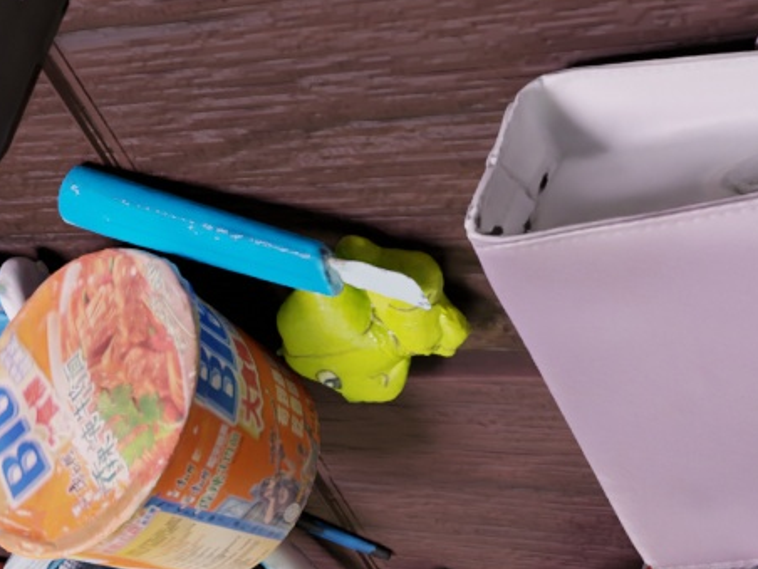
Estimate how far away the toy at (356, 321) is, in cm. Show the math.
Opposite edges: (426, 253), (310, 380)
Real span ≈ 7.8 cm
Span in pixels = √((426 - 310)² + (380 - 253)²) = 172 px
Focal length ≈ 1540 px
Distance = focal length · real span / span in pixels = 1540 · 7.8 / 172 = 69.8 cm
